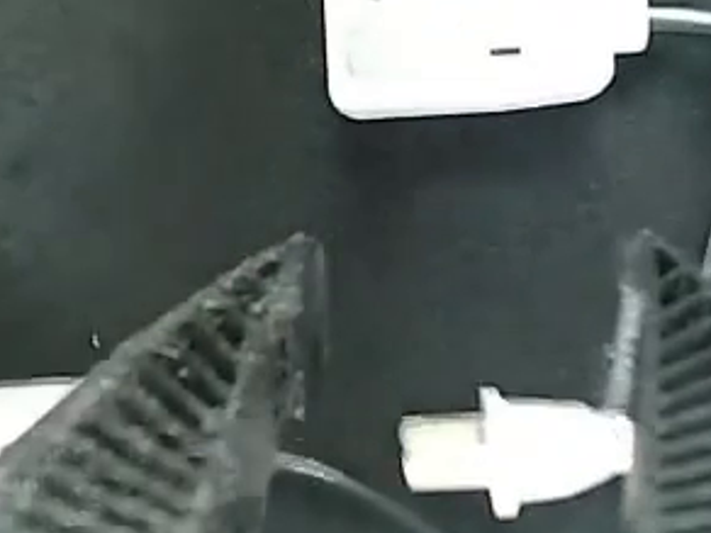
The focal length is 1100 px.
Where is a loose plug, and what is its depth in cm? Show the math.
Position in the image: (507, 451)
Edges: (503, 520), (522, 397)
Size in the image = √((522 - 503)² + (520 - 397)²) = 124 px
True size ≈ 2.3 cm
Distance = focal length × true size / size in the image = 1100 × 2.3 / 124 = 20.4 cm
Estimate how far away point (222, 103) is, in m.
0.21
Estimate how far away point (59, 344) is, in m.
0.21
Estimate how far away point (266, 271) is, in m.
0.13
